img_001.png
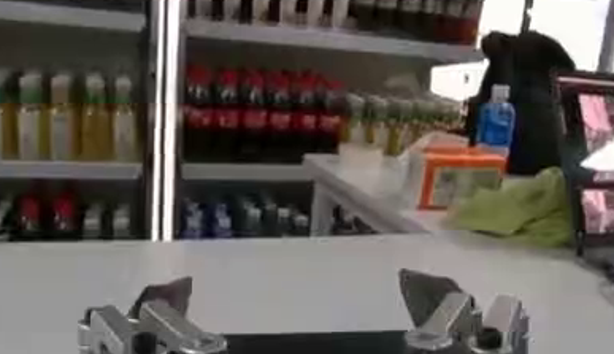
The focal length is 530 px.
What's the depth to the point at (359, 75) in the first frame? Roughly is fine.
Depth: 1.8 m.
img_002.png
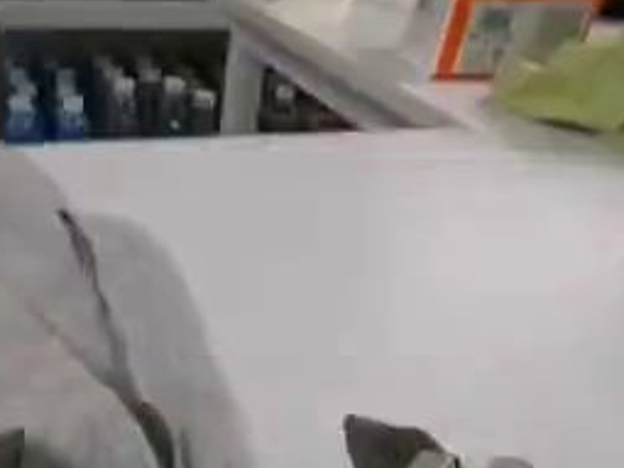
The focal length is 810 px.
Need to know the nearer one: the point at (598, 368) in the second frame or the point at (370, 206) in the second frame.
Looks like the point at (598, 368) in the second frame.
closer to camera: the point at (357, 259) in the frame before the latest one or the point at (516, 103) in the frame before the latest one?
It's the point at (357, 259) in the frame before the latest one.
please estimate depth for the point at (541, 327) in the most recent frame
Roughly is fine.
Roughly 0.4 m.
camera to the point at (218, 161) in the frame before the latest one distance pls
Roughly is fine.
Maybe 1.4 m.
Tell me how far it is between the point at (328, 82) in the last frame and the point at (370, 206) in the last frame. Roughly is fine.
It's about 0.4 m.
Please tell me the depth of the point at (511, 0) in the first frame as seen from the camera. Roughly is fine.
2.1 m or so.
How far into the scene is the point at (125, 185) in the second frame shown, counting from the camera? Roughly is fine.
The camera is 0.4 m from the point at (125, 185) in the second frame shown.
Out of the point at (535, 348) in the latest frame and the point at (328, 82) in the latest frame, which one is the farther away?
The point at (328, 82) in the latest frame is further away.
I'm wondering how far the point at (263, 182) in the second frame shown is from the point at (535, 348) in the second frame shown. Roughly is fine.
Looks like 0.2 m.
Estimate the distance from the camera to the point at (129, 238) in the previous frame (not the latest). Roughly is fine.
It's roughly 1.3 m from the lens.
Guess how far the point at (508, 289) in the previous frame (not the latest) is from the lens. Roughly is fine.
About 0.6 m.
